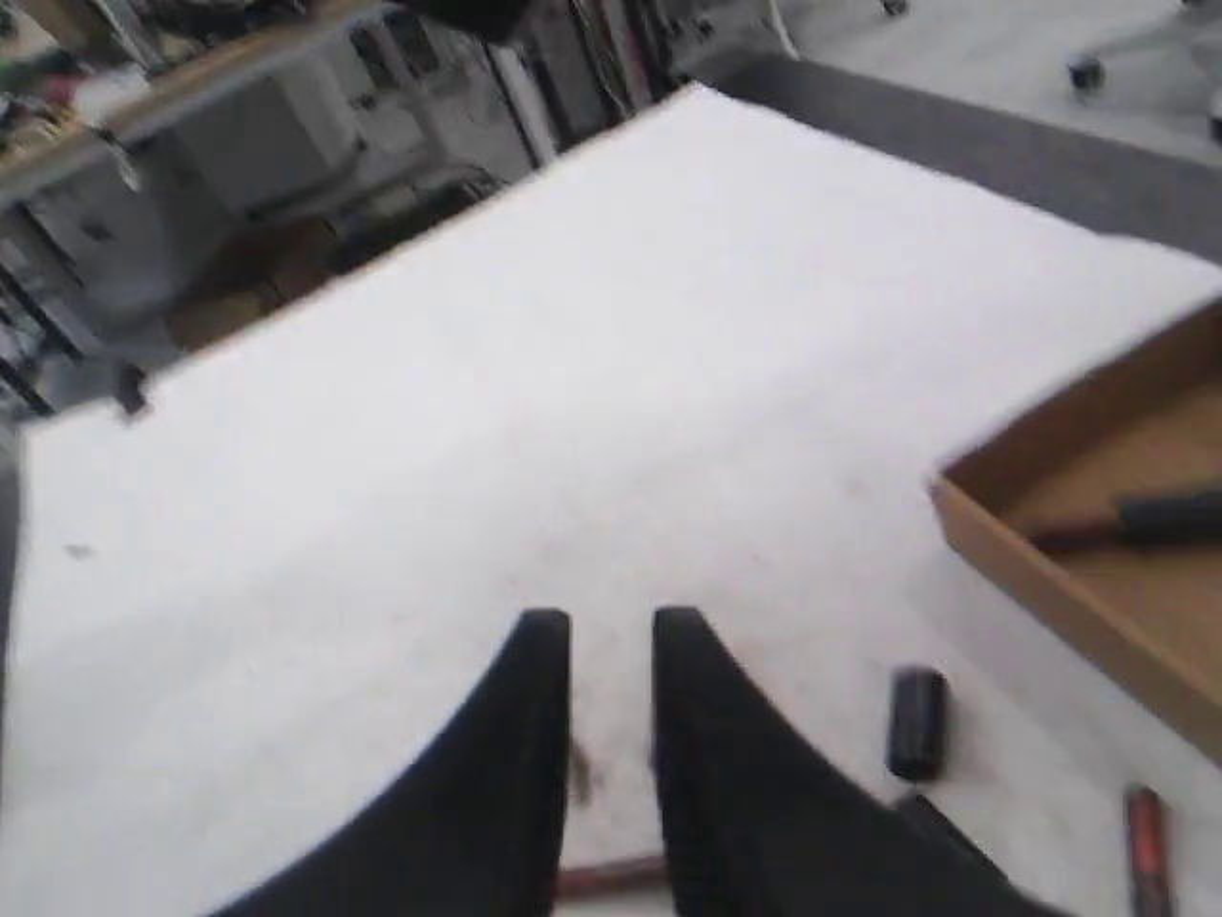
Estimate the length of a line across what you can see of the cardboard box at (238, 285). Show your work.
True span ~ 42.3 cm
Endpoints: (167, 324), (333, 233)
Span in the image = sqrt((333 - 167)**2 + (324 - 233)**2) = 189 px
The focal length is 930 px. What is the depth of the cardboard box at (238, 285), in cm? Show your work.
Distance from the camera = focal length * true span / span in the image = 930 * 42.3 / 189 = 208.1 cm
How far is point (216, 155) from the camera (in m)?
3.001
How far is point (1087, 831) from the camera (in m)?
0.276
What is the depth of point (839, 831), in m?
0.070
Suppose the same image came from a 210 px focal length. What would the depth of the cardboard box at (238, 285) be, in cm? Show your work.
Distance from the camera = focal length * true span / span in the image = 210 * 42.3 / 189 = 47.0 cm
